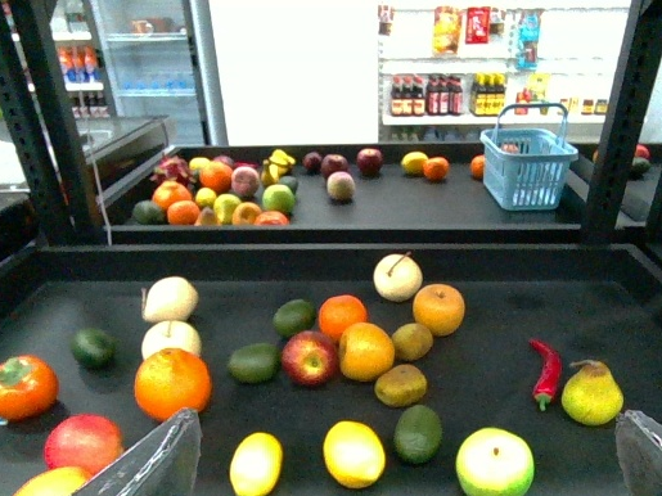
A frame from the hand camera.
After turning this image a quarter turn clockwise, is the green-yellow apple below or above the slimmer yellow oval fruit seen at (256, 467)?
below
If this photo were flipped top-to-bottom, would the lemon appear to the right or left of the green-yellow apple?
left
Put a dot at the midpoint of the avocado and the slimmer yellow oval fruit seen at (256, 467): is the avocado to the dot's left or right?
right
